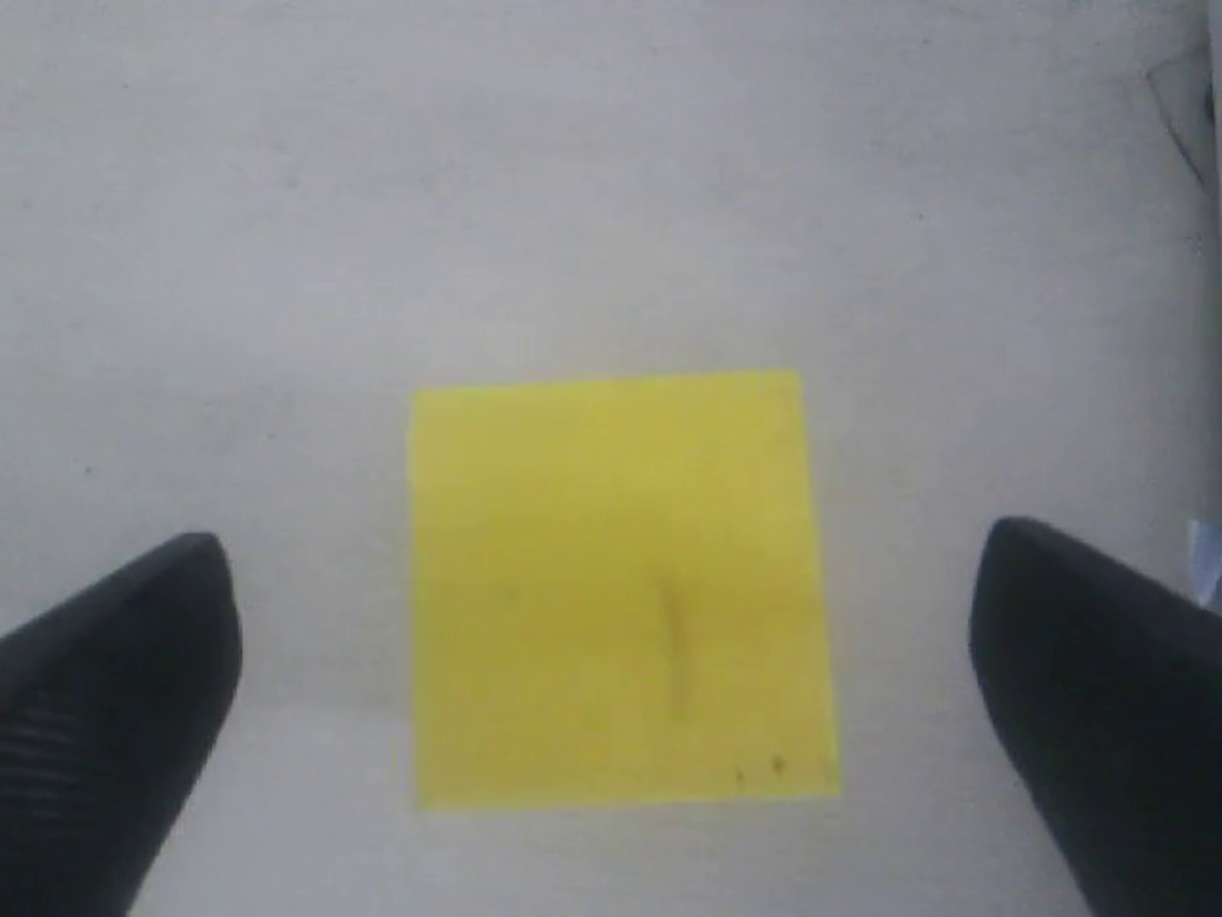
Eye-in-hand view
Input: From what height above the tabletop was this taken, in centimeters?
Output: 20.4
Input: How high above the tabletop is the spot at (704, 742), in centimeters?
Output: 5.7
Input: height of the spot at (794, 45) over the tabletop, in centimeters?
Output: 0.0
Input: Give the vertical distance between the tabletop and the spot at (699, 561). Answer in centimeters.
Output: 5.7
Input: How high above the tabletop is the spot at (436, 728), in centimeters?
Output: 5.8
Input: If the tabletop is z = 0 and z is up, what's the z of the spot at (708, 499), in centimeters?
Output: 5.7
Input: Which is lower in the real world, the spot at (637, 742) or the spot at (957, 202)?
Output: spot at (957, 202)
